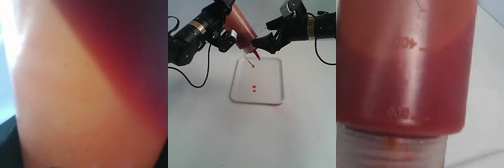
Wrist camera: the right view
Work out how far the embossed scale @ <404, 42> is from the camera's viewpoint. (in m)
approximately 0.113 m
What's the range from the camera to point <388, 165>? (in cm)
approximately 11.1 cm
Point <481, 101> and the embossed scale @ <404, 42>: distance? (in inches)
approximately 13.3 in
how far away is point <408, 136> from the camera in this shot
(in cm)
approximately 11.3 cm
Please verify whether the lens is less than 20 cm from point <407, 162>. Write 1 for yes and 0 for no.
1
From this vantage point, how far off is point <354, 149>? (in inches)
approximately 4.5 in
